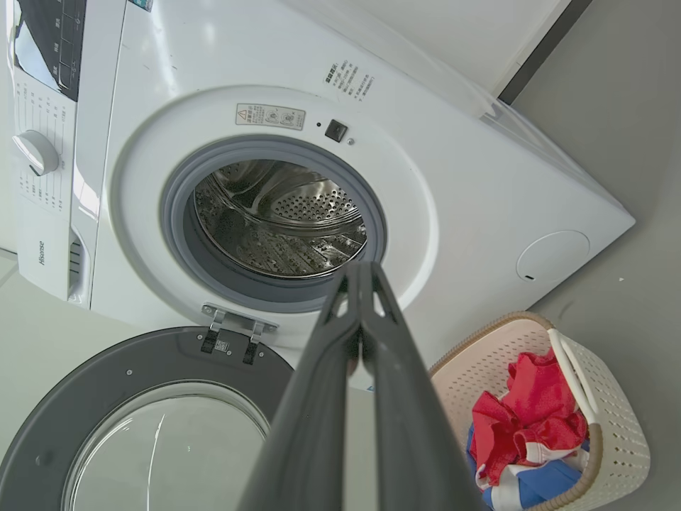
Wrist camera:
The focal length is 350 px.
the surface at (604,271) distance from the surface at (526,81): 23.8 in.
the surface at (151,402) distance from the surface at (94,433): 3.2 in.
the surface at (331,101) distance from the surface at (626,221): 18.1 in.
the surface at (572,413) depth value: 16.6 in.
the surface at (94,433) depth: 20.1 in.
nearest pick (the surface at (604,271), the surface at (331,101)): The surface at (331,101).
